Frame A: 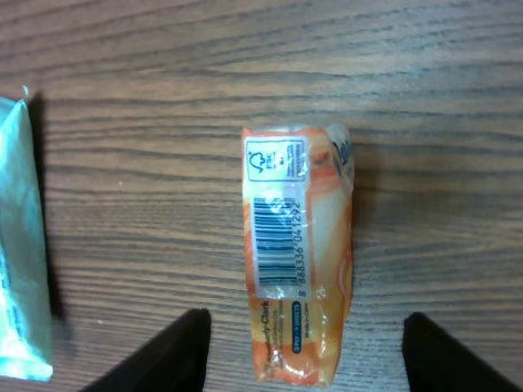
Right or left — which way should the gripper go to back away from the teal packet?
right
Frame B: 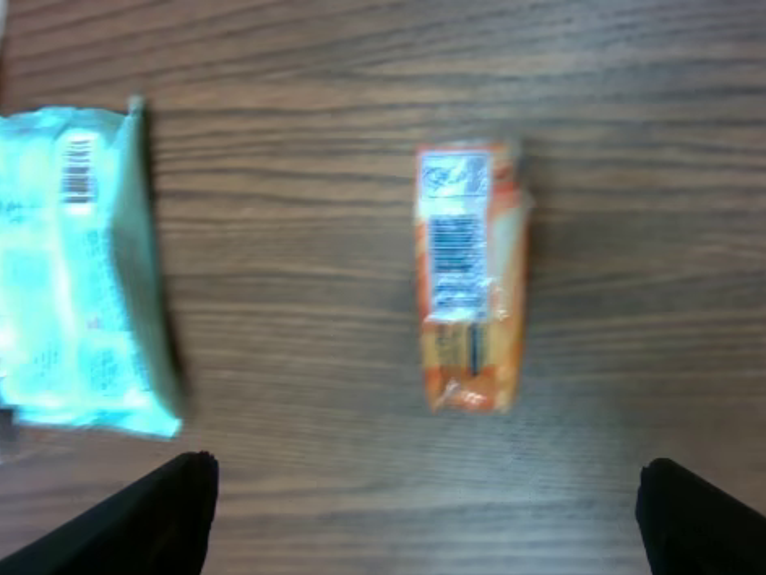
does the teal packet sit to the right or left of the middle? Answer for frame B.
left
